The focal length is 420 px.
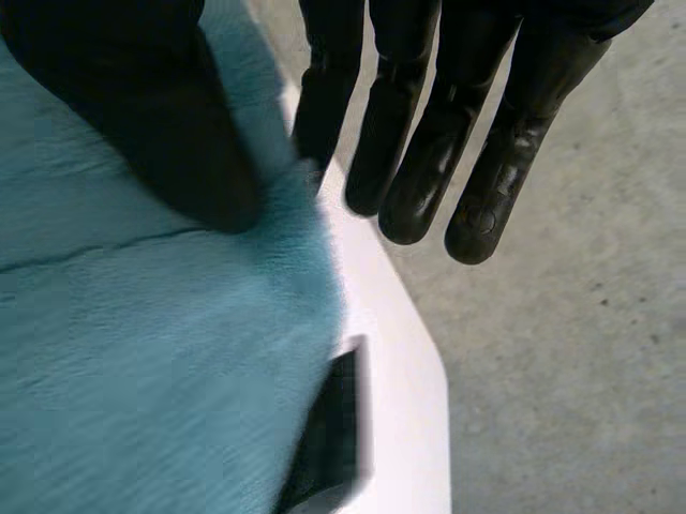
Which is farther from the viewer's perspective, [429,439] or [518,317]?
[518,317]

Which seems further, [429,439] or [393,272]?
[393,272]

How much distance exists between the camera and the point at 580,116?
45.2cm

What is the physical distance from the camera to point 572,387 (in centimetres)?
54.1

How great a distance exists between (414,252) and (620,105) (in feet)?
0.892

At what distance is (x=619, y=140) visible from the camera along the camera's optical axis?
0.450m

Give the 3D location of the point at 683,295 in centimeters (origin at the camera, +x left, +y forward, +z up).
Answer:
(-39.2, 47.6, -4.7)

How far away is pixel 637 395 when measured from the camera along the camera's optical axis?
0.523m

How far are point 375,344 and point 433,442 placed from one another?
11.3cm

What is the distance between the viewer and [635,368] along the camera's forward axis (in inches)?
20.22

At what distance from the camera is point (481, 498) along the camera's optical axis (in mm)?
622

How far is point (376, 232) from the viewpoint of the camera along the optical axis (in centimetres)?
55.4

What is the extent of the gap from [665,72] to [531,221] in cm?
19.3

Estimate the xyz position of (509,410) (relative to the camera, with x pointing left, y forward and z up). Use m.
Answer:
(-0.232, 0.572, -0.215)

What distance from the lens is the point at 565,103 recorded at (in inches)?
17.82

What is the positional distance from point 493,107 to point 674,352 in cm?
36.2

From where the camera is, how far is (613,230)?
47.7 centimetres

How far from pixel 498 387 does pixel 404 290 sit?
0.612 feet

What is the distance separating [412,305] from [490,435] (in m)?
0.226

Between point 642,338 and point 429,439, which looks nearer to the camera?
point 429,439

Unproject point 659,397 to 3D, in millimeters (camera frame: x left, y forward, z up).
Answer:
(-395, 516, -178)
